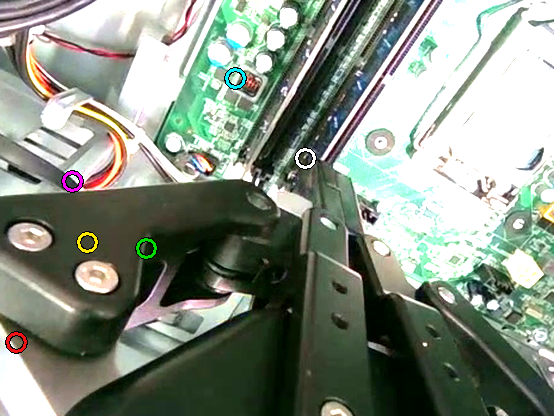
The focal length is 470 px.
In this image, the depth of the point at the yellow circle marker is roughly 0.078 m.
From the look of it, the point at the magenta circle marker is 0.144 m from the camera.
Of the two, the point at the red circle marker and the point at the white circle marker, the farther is the point at the white circle marker.
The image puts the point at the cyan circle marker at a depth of 0.179 m.
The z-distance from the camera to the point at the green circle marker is 0.085 m.
